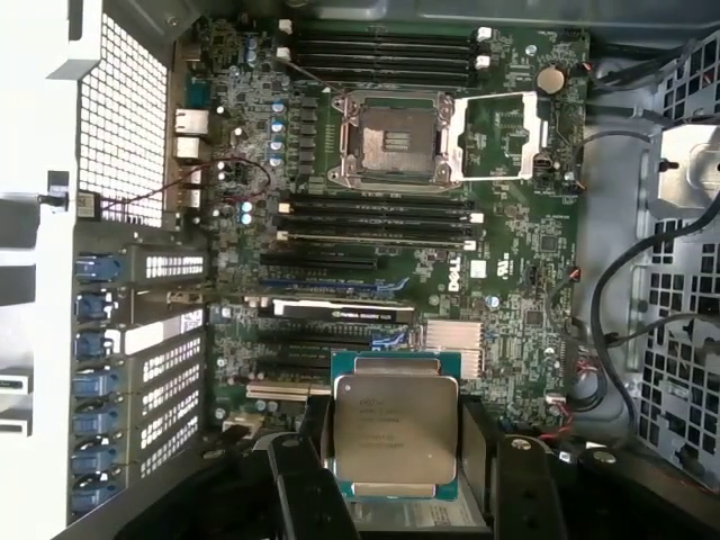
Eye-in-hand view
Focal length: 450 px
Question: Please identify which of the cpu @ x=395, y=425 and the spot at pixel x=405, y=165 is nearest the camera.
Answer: the cpu @ x=395, y=425

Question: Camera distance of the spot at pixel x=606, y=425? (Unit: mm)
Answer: about 355 mm

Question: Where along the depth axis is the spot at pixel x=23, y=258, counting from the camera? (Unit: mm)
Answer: about 371 mm

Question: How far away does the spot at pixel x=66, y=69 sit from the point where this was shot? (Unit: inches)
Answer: about 8.0 in

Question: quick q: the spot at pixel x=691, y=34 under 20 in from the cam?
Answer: yes

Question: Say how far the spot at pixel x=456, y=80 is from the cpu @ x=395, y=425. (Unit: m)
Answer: about 0.277 m

